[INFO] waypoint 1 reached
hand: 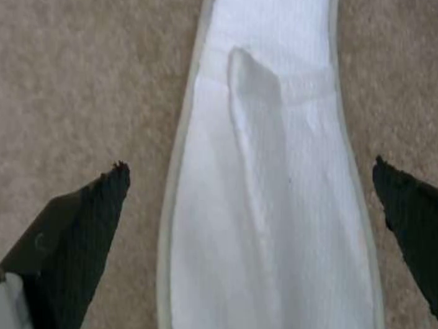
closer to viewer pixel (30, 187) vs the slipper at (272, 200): The slipper at (272, 200).
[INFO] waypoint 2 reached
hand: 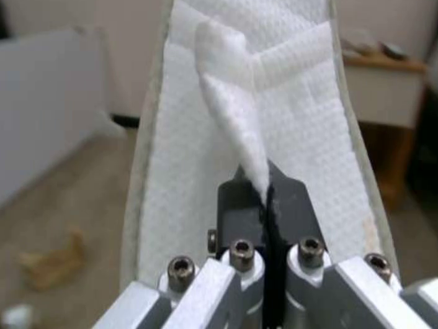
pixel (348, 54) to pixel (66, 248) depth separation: 17.3 centimeters.
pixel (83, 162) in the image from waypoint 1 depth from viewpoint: 17.6 centimeters.
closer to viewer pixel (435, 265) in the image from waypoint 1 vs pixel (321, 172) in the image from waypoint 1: Pixel (435, 265) in the image from waypoint 1.
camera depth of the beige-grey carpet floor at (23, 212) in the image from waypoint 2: 109.2 centimeters.
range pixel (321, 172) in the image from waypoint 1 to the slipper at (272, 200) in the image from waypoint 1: 3.1 centimeters.
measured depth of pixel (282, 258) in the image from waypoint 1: 13.1 centimeters.
